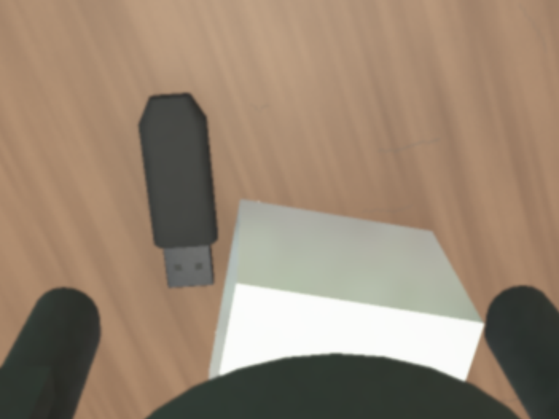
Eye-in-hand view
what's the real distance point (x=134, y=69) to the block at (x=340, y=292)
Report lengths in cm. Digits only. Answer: 7.5
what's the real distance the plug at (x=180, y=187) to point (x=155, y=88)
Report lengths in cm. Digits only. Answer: 2.5
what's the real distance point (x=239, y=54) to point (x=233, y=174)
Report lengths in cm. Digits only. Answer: 3.0
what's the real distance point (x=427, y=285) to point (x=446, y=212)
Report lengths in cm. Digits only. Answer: 3.8
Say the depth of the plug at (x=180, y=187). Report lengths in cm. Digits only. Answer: 19.4
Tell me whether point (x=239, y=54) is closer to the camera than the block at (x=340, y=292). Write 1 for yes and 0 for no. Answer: 0
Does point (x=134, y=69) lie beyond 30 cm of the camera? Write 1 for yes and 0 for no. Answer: 0
